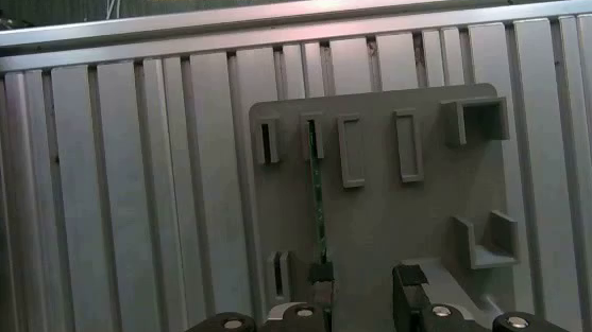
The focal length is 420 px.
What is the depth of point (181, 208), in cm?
35.3
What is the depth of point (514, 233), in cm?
31.1
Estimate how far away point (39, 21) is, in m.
1.194
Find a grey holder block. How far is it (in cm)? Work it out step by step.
Pixel: (495, 250)
Endpoints: (455, 243), (517, 236)
Apparent span = √((517 − 455)² + (243 − 236)²) = 62 px
Physical span ≈ 4.8 cm
Distance = focal length × physical span ÷ apparent span = 420 × 4.8 ÷ 62 = 32.5 cm
